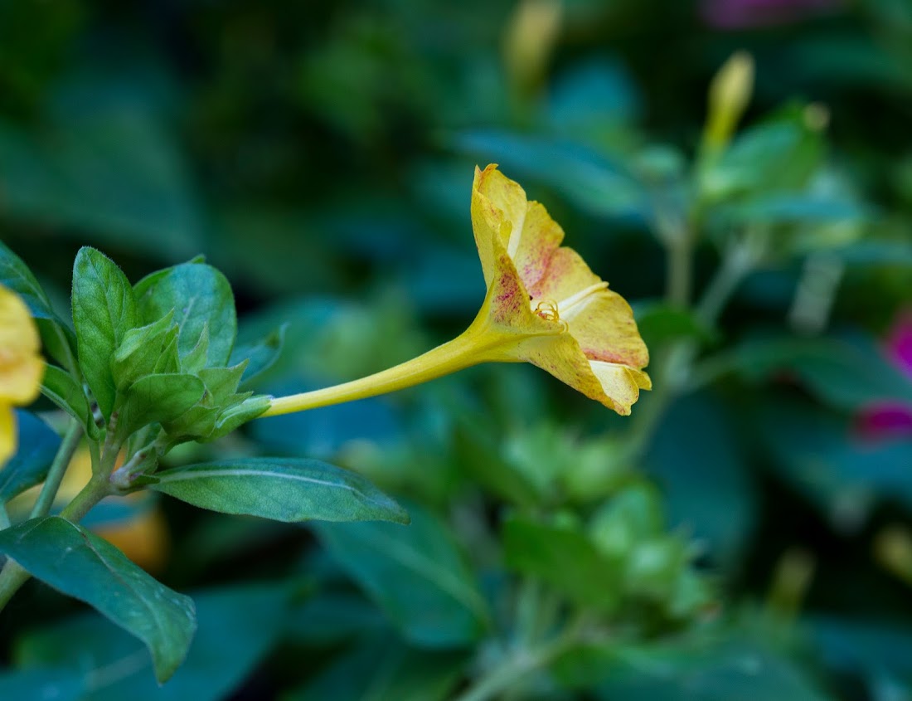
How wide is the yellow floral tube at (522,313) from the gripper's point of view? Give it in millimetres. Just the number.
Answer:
26
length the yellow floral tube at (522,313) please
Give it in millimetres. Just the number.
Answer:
47
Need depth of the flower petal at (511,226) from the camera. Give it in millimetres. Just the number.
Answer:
181
